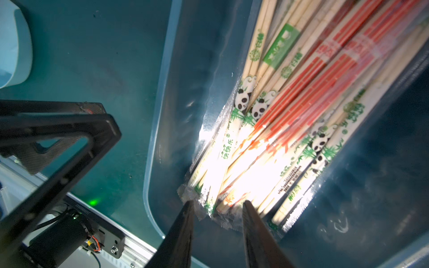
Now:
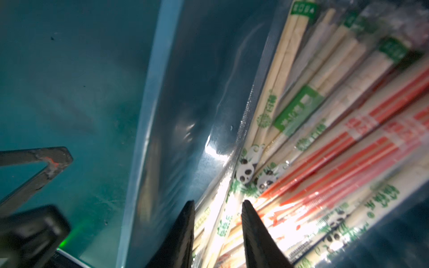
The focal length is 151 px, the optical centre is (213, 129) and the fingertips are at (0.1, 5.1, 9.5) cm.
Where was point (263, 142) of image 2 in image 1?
[255, 73]
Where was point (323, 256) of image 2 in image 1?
[310, 178]
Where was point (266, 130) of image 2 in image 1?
[256, 63]
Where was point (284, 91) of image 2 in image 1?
[270, 29]
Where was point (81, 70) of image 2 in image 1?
[116, 40]
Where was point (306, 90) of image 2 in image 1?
[286, 27]
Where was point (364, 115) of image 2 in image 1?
[330, 40]
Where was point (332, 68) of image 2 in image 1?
[304, 6]
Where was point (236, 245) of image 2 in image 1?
[237, 175]
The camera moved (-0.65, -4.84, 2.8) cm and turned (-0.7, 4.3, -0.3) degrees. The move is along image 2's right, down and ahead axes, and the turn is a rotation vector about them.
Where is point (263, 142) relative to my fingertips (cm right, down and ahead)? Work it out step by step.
In image 1: (255, 73)
Lens distortion: small, but non-square pixels can throw off triangulation
Depth: about 9.2 cm
Right of the camera = (x - centre x) * depth / focal length = (263 - 213) * 9.2 / 151 = 3.0 cm
Down from the camera = (y - centre y) * depth / focal length = (142 - 129) * 9.2 / 151 = 0.8 cm
Offset = (right, down, depth) - fingertips = (3.0, 0.8, 9.2) - (0.1, 5.1, 9.5) = (2.9, -4.3, -0.3) cm
Between the fingers? no
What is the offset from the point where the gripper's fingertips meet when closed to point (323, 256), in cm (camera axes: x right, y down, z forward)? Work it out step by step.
In image 1: (310, 178)
Lens distortion: small
Without the rotation = (310, 178) rotated by (0.7, -4.3, 0.3) degrees = (294, 174)
Parallax in y = 174 - 256 = -82 px
Pixels from centre = 174 - 129 = 45 px
Depth = (focal length * move down - pixels from centre * move ahead) / parallax = (151 * (-4.84) - 45 * 2.8) / (-82) = (-730.84 - 126) / (-82) = -856.84 / (-82) = 10.4 cm
Right of the camera: about 7.6 cm
Down from the camera: about 8.2 cm
Offset = (right, down, depth) - fingertips = (7.6, 8.2, 10.4) - (0.1, 5.1, 9.5) = (7.5, 3.1, 0.9) cm
Between the fingers? no
